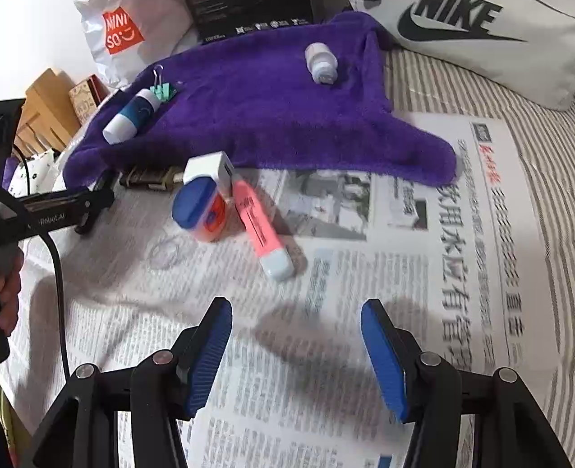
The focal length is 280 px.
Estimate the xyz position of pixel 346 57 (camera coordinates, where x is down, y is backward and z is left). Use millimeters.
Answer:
(-195, -257, -63)

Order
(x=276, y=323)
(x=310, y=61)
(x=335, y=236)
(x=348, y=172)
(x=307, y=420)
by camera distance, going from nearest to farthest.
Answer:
(x=307, y=420)
(x=276, y=323)
(x=335, y=236)
(x=348, y=172)
(x=310, y=61)

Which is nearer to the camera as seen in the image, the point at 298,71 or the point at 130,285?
the point at 130,285

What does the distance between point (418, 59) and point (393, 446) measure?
1.153 ft

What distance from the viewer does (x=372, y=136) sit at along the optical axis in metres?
0.155

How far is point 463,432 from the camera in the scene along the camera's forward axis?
8.7 centimetres

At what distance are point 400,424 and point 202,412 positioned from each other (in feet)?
0.328

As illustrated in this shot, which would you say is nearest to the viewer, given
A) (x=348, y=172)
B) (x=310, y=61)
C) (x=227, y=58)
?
(x=348, y=172)

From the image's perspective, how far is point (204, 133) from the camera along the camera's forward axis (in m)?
0.188

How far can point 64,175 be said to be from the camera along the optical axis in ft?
0.846

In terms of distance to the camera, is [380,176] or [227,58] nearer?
[380,176]

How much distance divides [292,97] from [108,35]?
0.395 meters

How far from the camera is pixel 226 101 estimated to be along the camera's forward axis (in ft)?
0.867

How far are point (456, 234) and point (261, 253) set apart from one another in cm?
11.3

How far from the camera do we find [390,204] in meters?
0.162

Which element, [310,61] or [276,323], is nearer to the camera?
[276,323]

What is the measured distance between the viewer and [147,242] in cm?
19.5

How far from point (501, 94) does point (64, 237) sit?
490mm

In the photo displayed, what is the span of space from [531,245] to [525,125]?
135 millimetres

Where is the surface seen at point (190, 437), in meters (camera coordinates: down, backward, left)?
(0.111, -0.115, 0.054)

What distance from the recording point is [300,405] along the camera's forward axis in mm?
114

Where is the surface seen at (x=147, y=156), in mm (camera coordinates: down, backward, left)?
(-69, -220, 126)

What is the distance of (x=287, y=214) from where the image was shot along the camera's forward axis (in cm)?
17.8
